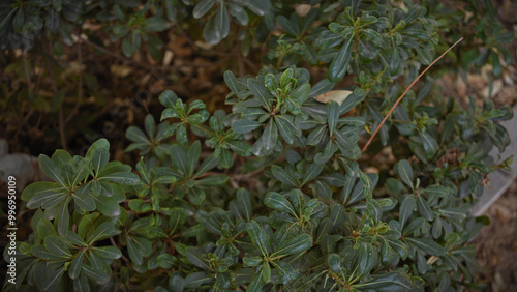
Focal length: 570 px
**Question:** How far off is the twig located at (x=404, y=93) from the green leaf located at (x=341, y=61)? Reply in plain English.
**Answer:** A straight line from the green leaf located at (x=341, y=61) to the twig located at (x=404, y=93) would be 4.4 in long.

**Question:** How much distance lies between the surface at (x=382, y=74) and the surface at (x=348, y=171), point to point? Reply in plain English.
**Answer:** The 3D distance between the surface at (x=382, y=74) and the surface at (x=348, y=171) comes to 5.0 in.

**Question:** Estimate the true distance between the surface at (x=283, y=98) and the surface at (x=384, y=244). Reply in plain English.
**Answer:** Between the surface at (x=283, y=98) and the surface at (x=384, y=244), the distance is 7.5 in.

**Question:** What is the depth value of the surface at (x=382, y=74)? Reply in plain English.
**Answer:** The depth of the surface at (x=382, y=74) is 27.0 in.

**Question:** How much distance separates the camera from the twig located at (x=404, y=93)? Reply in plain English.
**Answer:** Judging by eye, the twig located at (x=404, y=93) is 28.5 in from the camera.

